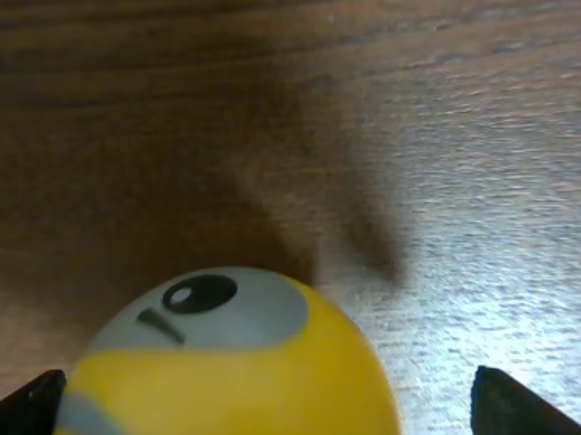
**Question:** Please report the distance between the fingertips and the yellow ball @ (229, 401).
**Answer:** 29 mm.

